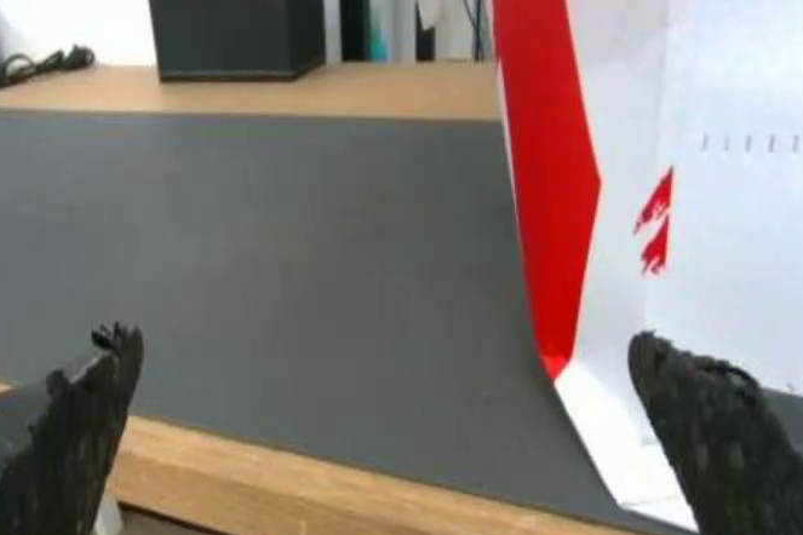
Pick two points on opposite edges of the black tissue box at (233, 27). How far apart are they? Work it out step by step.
True size ≈ 22.2 cm
Edges: (154, 34), (324, 20)
Apparent size = sqrt((324 - 154)^2 + (34 - 20)^2) = 171 px
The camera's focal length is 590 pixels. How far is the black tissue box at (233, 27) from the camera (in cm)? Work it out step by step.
Distance from the camera = focal length * true size / apparent size = 590 * 22.2 / 171 = 76.6 cm
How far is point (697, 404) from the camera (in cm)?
10.6
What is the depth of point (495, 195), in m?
0.407
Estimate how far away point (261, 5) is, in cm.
70.6
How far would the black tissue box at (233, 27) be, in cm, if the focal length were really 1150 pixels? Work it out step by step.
Distance from the camera = focal length * true size / apparent size = 1150 * 22.2 / 171 = 149.3 cm
